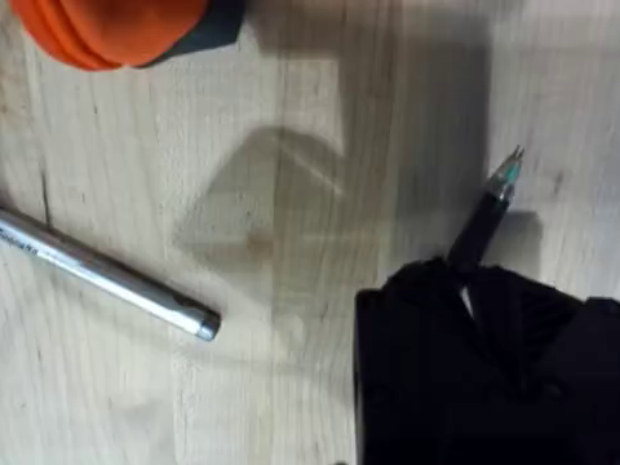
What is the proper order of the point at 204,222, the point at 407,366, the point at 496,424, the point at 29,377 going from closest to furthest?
the point at 496,424 → the point at 407,366 → the point at 204,222 → the point at 29,377

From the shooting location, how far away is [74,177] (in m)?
0.194

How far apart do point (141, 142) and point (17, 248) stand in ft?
0.230

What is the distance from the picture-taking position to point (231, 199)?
196 millimetres

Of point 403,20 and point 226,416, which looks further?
point 226,416

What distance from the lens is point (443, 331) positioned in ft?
0.465

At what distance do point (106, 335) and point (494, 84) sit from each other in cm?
19.6

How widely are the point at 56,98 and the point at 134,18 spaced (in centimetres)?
7.5

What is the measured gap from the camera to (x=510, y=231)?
201 millimetres

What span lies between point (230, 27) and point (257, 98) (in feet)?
0.086

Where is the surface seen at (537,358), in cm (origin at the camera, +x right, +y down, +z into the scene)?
(6.7, 3.7, 13.4)

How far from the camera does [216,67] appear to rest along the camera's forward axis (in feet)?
0.591

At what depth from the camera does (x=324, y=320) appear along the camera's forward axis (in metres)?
0.215

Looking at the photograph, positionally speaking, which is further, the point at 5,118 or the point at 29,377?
the point at 29,377

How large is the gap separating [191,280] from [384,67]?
119 mm

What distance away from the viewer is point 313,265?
0.206 meters

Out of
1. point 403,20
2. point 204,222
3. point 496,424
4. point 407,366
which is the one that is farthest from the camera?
point 204,222

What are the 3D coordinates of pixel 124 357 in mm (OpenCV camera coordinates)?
(-84, 57, 220)

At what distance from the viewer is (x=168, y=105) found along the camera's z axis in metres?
0.185

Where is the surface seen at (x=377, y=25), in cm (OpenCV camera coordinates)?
(2.5, -7.7, 17.5)

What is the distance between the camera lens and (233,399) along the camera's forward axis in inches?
8.99

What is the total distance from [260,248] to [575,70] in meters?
0.147

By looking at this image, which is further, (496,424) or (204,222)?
(204,222)
